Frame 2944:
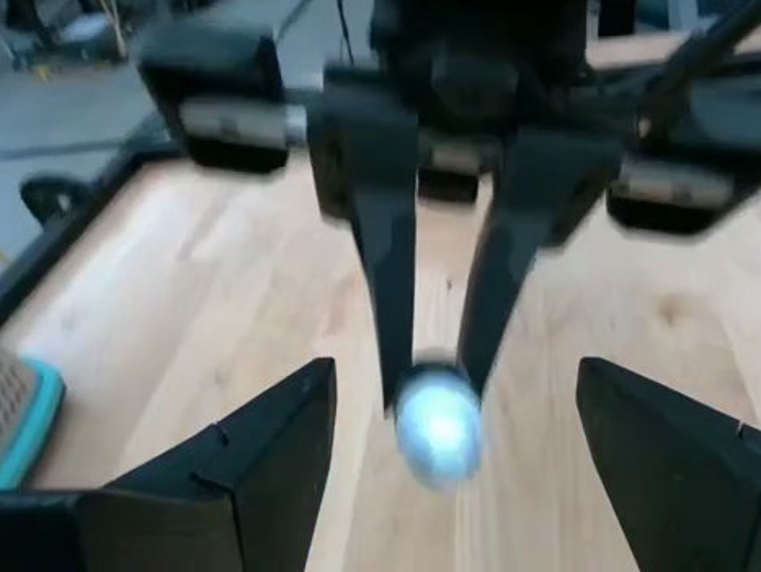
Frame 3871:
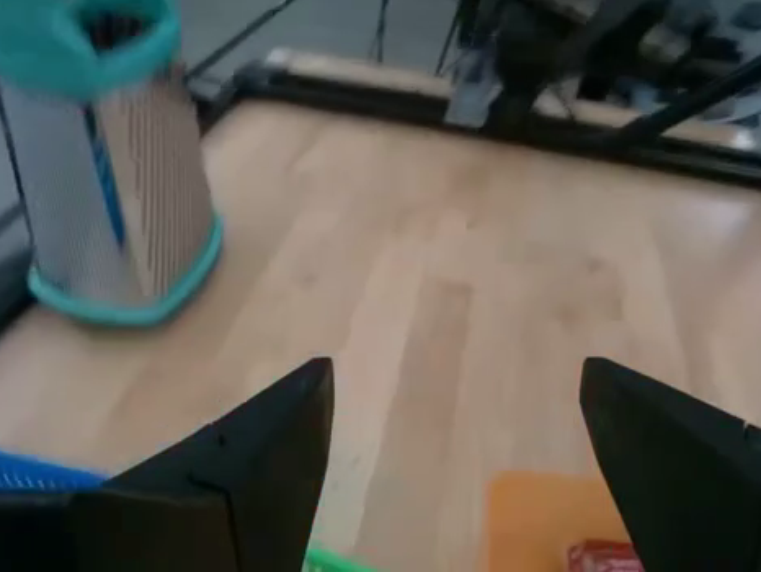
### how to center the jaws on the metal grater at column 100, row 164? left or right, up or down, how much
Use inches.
left: 7.9, then up: 0.6

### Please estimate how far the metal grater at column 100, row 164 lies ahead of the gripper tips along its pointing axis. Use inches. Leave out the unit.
9.1

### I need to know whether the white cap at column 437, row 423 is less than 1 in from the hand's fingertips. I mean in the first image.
Yes.

